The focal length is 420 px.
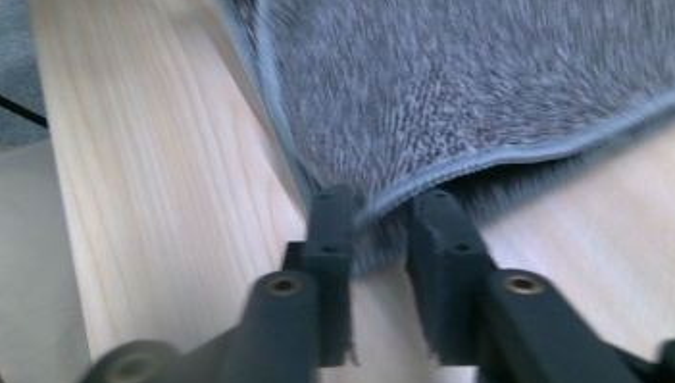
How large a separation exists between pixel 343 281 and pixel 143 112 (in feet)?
0.446

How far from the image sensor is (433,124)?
122 mm

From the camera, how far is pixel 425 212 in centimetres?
8.8

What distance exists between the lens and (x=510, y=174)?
0.395 ft

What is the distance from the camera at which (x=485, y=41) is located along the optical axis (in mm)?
148

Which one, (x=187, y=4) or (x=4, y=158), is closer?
(x=187, y=4)

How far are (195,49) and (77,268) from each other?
104mm

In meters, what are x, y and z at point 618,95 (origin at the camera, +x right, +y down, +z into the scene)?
(0.084, -0.029, 0.123)

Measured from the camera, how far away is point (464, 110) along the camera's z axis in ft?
0.407

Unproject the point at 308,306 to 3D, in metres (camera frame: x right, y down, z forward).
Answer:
(-0.004, 0.017, 0.063)

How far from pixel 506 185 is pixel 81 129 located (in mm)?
164

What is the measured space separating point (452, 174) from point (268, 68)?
3.33 inches

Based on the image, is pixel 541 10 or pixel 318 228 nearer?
pixel 318 228

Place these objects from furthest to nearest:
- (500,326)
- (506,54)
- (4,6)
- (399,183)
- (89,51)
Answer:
(4,6), (89,51), (506,54), (399,183), (500,326)

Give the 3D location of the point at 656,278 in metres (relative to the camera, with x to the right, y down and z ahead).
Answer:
(0.089, 0.024, 0.114)

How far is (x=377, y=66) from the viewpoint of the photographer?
5.71 inches

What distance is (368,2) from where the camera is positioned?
166 millimetres

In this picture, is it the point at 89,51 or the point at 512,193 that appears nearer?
the point at 512,193

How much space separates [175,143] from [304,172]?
6.1cm

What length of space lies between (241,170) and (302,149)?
30mm

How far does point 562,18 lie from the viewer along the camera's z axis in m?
0.152

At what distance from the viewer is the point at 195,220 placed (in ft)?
0.470

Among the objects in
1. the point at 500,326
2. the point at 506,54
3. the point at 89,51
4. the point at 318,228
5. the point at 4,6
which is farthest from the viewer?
the point at 4,6
